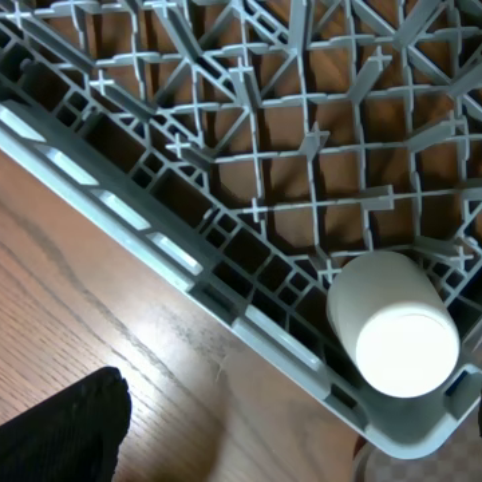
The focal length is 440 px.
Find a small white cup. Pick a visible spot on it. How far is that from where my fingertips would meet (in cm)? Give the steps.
Where the fingertips would meet: pixel (294, 395), depth ≈ 9.5 cm
Small white cup: pixel (392, 323), depth ≈ 23.1 cm
Forward = object depth − fingertip depth = 23.1 − 9.5 = 13.6 cm
Right of the fingertips ≈ 5.1 cm
Down from the fingertips ≈ 1.0 cm
Total distance = √(forward² + right² + down²) = √(13.6² + 5.1² + 1.0²) = 14.6 cm
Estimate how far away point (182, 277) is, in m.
0.232
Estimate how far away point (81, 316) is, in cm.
33.0
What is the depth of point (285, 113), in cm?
31.8
